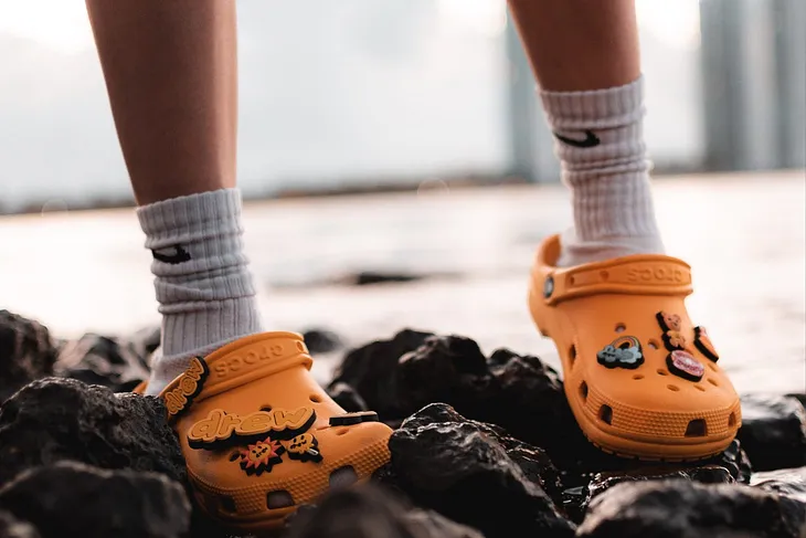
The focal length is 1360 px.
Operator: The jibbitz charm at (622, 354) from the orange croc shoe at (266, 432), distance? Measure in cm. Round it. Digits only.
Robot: 25
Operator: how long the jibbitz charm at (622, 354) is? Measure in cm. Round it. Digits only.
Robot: 3
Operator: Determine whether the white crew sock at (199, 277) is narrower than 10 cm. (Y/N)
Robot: Y
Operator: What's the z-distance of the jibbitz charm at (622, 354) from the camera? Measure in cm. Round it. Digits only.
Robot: 94
